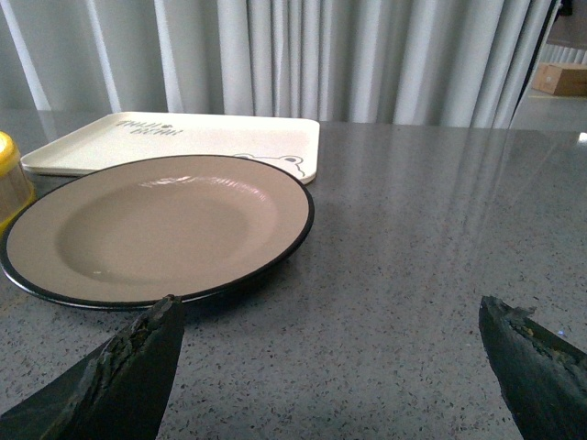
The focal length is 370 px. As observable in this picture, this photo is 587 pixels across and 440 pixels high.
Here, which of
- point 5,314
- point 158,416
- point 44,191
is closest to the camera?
point 158,416

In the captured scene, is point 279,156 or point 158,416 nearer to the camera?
point 158,416

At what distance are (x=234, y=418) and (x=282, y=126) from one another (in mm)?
548

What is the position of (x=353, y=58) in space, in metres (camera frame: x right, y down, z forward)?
(0.110, -0.307, 0.670)

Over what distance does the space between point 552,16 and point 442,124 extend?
0.759ft

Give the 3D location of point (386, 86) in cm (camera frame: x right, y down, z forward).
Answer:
(17.7, -26.4, 69.6)

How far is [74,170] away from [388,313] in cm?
41.3

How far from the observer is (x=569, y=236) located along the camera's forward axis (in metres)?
0.360

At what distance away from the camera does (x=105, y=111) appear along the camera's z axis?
2.491 feet

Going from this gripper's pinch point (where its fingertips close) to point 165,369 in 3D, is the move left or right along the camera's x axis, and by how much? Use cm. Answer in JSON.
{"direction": "left", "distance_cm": 3.9}

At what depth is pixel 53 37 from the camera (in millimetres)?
686

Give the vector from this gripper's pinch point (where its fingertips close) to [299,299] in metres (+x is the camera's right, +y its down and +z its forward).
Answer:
(-0.004, 0.033, 0.171)

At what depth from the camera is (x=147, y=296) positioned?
0.673ft

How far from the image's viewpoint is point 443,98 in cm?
71.1

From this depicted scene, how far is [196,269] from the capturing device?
0.273m

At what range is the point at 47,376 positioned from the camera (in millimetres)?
210

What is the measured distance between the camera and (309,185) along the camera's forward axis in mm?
450

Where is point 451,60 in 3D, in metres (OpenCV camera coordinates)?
(0.290, -0.303, 0.667)

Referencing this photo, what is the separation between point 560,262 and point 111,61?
749 mm

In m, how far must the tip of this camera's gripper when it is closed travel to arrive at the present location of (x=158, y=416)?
0.049

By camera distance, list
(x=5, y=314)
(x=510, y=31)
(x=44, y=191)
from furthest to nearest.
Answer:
(x=510, y=31) → (x=44, y=191) → (x=5, y=314)

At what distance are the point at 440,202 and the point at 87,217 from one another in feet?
1.194

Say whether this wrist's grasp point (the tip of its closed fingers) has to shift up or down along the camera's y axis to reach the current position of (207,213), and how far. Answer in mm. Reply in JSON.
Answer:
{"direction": "up", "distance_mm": 33}

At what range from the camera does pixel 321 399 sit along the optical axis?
7.89 inches

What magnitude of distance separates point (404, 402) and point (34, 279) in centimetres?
22.2

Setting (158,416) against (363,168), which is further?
(363,168)

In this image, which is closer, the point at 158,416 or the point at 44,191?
the point at 158,416
